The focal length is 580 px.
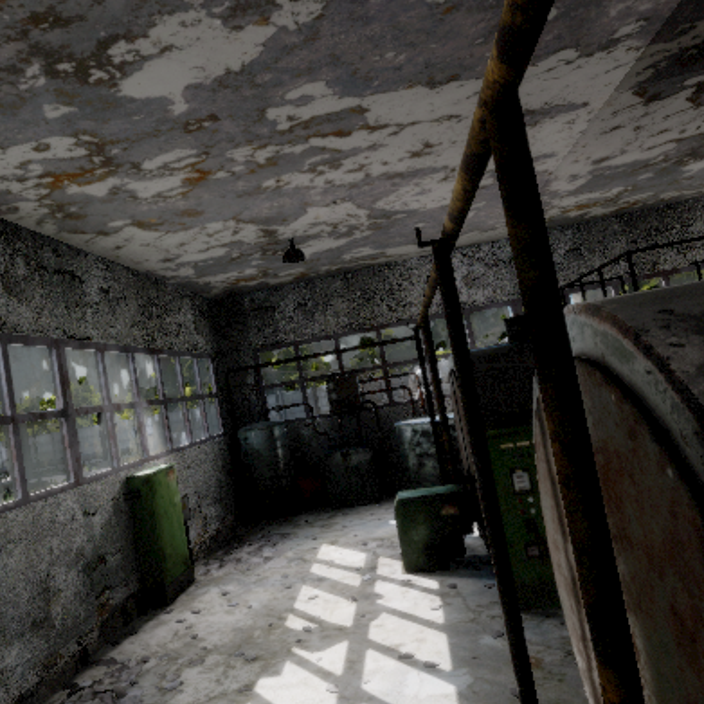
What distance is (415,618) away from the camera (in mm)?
8545

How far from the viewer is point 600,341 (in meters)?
2.80

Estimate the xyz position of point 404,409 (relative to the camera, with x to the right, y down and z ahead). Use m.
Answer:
(1.46, 1.74, 17.64)

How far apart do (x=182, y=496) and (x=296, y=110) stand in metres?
9.25

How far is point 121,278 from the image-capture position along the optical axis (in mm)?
11887

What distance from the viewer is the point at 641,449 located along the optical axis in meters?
2.44

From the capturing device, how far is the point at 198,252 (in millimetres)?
12378

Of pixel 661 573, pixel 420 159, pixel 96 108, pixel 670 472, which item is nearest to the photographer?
pixel 670 472

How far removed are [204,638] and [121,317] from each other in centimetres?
642

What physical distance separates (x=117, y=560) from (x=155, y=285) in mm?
6675

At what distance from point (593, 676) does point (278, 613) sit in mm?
6414

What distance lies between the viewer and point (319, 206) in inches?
429

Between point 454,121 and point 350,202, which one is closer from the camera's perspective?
point 454,121

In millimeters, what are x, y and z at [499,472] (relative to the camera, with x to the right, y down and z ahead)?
(2025, 1709, 8469)

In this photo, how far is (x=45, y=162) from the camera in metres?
6.83

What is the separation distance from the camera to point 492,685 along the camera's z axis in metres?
6.56

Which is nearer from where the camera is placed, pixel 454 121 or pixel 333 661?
pixel 333 661

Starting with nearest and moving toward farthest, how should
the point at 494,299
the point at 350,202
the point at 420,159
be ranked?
the point at 420,159 < the point at 350,202 < the point at 494,299

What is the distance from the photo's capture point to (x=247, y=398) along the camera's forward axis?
1803 centimetres

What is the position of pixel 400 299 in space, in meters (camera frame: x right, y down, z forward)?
(1.36, -1.57, 17.77)

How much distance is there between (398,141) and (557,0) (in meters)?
2.98

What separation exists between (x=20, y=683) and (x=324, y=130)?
826cm

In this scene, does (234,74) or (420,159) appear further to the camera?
(420,159)
